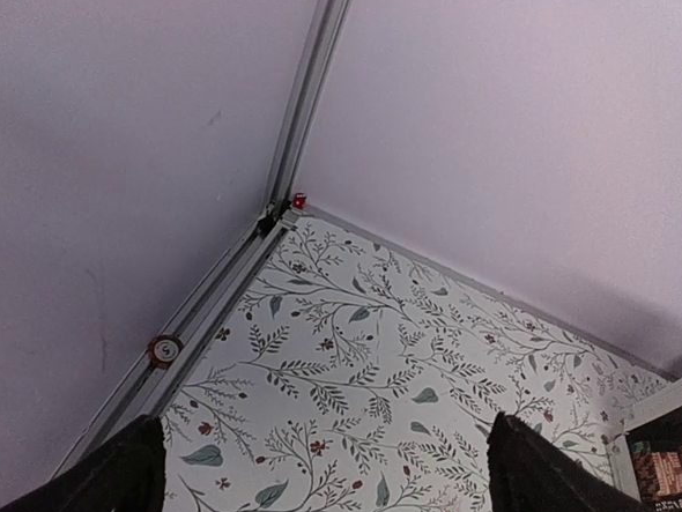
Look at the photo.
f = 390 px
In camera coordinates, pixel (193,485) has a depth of 0.257 m.
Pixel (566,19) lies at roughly 0.341 m from the camera.
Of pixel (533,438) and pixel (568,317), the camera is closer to pixel (533,438).
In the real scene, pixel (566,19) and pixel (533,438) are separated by 0.458 m, point to point.
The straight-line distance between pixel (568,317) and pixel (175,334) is 0.577 m.
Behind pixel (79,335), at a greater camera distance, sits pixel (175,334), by 0.140 m.
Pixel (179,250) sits 0.356 m from the camera.
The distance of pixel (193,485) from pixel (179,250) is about 0.214 m.
